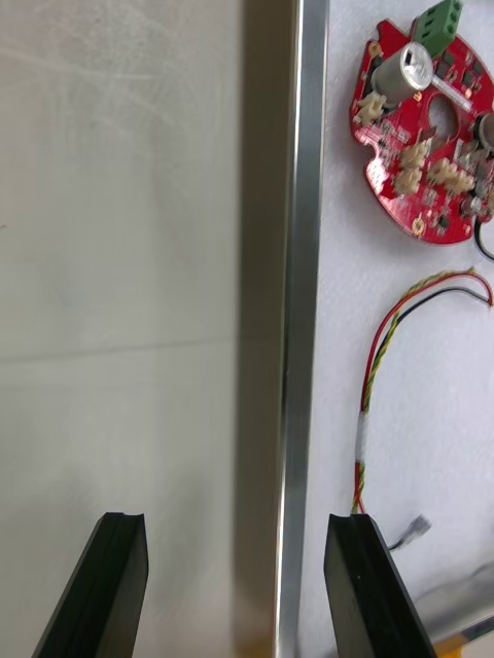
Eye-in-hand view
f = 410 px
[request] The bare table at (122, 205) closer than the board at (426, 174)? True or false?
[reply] true
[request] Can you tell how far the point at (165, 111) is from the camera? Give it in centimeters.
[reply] That's 14.3 centimeters.
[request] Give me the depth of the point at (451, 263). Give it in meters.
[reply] 0.212 meters.
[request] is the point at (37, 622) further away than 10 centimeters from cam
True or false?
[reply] true
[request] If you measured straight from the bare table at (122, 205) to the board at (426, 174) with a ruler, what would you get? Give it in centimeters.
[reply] Looks like 13.8 centimeters.
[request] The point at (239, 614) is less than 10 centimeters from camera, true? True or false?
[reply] false
